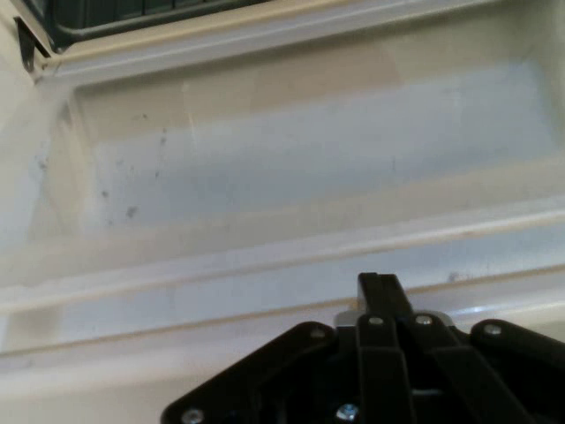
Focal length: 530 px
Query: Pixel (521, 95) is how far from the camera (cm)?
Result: 36 cm, roughly.
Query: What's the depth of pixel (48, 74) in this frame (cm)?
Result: The depth is 41 cm.
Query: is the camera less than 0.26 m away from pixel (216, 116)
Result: no
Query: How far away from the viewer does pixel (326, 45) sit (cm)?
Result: It's roughly 39 cm from the lens.
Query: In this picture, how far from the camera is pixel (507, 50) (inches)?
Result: Estimated at 15 in.
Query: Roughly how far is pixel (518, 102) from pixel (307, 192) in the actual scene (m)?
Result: Just about 0.15 m.
